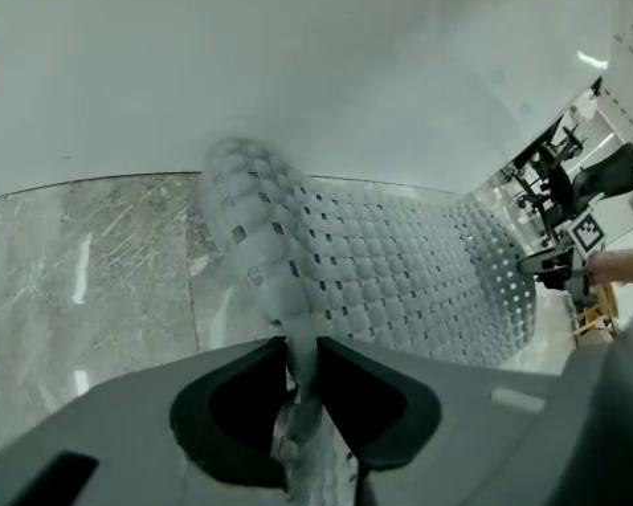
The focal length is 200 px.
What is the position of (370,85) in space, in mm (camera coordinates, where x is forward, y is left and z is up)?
(161, -57, 167)

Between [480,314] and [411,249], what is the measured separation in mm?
203

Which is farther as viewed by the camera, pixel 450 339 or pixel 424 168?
pixel 424 168

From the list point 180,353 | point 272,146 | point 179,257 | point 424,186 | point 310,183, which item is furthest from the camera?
point 424,186

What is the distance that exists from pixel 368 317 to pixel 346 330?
0.101ft

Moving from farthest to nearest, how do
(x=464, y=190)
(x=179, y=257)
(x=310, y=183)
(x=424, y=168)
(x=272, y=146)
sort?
(x=464, y=190), (x=424, y=168), (x=310, y=183), (x=272, y=146), (x=179, y=257)

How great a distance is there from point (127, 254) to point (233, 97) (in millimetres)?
170

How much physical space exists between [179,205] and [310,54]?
0.609ft

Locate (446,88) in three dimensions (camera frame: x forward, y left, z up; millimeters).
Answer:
(177, -164, 197)

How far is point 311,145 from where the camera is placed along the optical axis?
21.7 centimetres

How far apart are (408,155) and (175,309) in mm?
364

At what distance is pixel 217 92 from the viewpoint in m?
0.126

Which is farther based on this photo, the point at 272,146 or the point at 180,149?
the point at 272,146

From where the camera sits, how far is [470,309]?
29.9cm

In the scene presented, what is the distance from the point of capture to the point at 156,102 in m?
0.110

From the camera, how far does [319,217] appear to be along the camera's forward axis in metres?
0.224

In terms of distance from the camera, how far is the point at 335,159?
25.1cm

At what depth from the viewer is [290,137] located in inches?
7.76

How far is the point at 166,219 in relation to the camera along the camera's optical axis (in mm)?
162

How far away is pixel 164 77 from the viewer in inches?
3.75

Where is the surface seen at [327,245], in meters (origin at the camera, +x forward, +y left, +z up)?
(0.214, -0.012, 0.008)

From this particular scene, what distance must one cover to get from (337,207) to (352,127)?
0.322 feet

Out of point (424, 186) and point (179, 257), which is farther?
point (424, 186)
